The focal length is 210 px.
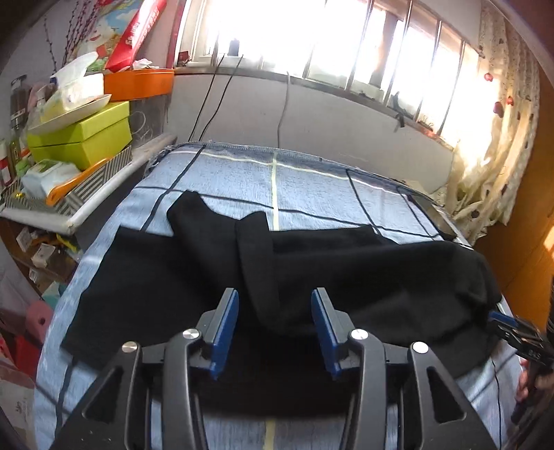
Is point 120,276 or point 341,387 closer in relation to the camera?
point 341,387

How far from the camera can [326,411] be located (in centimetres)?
11.7

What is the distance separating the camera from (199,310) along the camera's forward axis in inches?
6.43

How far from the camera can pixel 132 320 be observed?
0.138 metres

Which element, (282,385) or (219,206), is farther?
(219,206)

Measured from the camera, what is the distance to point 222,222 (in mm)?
233

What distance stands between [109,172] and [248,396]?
1.387ft

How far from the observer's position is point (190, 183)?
31.4 centimetres

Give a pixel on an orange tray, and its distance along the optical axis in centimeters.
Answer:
[139, 83], 32.5 centimeters

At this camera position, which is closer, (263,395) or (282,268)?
(263,395)

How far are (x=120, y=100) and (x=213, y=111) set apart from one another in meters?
0.290

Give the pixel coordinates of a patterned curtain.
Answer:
[499, 138]

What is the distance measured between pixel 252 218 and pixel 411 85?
0.760 meters

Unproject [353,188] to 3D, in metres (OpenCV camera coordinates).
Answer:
(0.165, -0.103, 0.409)

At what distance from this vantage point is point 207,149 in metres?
0.416

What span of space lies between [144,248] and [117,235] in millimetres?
41

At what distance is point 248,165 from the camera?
0.396 metres

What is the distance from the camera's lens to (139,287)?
0.532 feet

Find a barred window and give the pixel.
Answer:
(346,45)

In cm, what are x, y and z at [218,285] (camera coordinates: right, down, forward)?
(-4.6, 3.9, 17.2)

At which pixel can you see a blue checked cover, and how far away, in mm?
(312, 187), 381 mm

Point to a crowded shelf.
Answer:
(87,194)
